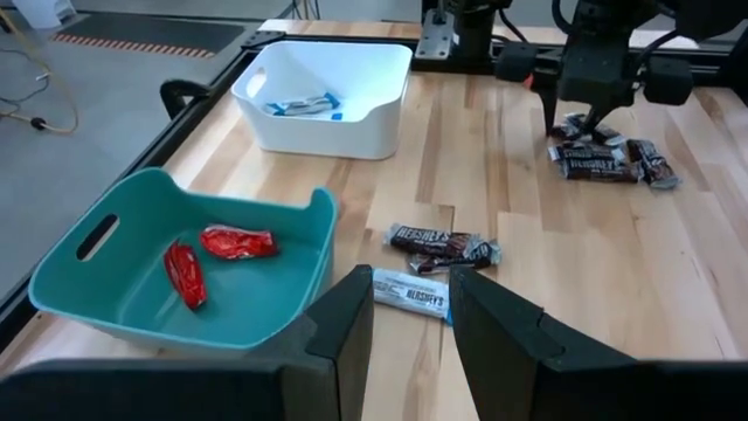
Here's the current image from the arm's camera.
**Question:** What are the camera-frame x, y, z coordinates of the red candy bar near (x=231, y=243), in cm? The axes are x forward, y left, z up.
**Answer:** 35.3, 13.6, -2.8

